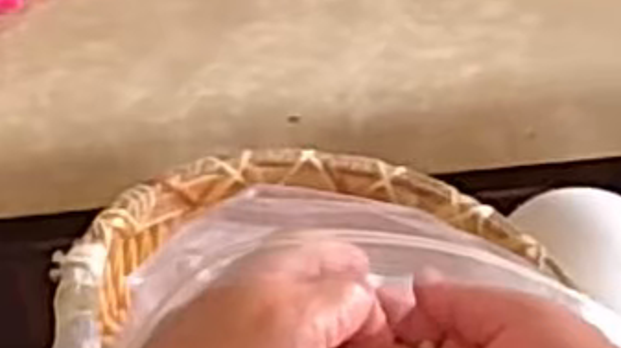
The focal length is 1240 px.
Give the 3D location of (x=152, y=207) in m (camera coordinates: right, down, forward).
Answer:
(-0.075, 0.016, 0.588)

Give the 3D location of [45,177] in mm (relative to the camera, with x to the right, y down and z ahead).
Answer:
(-155, 3, 714)

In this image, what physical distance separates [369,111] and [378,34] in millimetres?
68

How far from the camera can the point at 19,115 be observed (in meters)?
0.72

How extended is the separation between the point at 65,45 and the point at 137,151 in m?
0.11

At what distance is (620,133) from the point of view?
2.452 feet

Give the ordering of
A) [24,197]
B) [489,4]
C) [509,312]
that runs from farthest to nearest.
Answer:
[489,4]
[24,197]
[509,312]

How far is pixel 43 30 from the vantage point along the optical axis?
786 millimetres

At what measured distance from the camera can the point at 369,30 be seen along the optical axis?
2.526 ft

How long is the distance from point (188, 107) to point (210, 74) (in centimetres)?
3.0

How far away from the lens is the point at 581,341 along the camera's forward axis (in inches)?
16.36

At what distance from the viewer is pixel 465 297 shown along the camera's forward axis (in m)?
0.45

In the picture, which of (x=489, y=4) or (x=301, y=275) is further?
(x=489, y=4)

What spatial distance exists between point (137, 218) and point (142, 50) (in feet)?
0.69

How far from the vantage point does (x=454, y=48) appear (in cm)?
74.9

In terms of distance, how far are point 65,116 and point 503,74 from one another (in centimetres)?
25.7

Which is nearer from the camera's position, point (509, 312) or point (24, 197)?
point (509, 312)

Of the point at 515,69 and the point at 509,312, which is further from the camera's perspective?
the point at 515,69

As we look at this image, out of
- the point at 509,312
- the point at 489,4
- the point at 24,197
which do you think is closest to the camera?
the point at 509,312

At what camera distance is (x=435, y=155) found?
0.73 m

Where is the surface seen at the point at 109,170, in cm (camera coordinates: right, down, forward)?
(-11.7, -0.2, 71.5)

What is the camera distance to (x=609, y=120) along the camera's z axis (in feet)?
2.44
